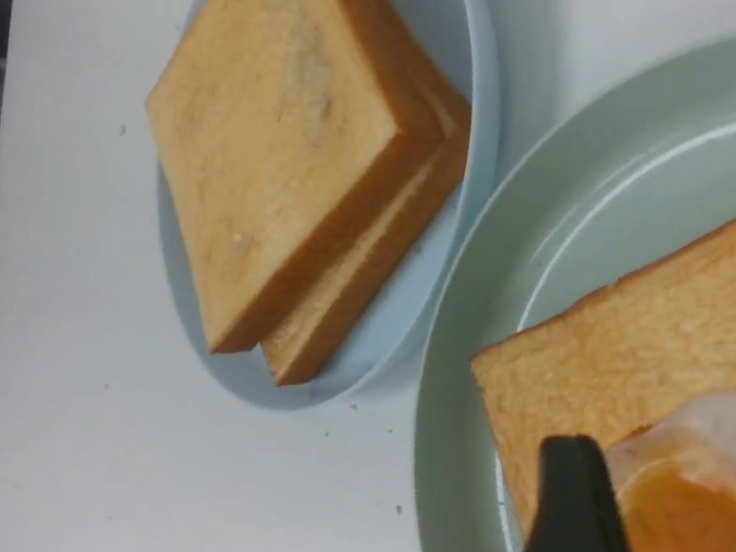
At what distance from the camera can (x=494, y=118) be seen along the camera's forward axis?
245mm

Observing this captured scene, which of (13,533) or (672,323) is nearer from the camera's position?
(672,323)

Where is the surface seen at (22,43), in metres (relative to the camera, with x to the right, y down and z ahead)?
(-0.234, -0.158, 0.606)

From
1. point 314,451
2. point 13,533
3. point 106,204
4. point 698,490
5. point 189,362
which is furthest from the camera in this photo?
point 13,533

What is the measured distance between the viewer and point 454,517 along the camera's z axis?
0.812 ft

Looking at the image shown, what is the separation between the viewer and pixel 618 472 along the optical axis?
19.2 centimetres

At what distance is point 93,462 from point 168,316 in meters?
0.11

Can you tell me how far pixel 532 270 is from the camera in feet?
0.78

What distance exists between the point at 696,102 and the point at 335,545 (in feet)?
0.65

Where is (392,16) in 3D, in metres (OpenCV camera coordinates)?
(0.008, -0.083, 0.277)

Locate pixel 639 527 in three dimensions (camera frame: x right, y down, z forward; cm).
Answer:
(6.0, 5.6, 18.4)

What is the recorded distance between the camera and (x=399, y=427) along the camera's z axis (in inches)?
11.25

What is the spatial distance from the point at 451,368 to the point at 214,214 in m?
0.11

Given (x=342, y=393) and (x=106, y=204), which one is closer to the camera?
(x=342, y=393)

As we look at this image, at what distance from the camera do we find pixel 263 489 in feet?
1.13

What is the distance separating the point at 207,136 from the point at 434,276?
10.7 cm

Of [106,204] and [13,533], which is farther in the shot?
[13,533]

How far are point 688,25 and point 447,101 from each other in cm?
7.1

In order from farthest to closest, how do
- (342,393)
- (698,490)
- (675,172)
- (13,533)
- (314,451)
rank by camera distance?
(13,533) → (314,451) → (342,393) → (675,172) → (698,490)

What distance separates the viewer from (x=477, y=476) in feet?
0.82

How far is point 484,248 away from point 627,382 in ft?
0.19

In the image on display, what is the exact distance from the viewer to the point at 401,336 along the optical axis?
0.845ft

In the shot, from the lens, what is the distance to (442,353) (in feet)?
0.81
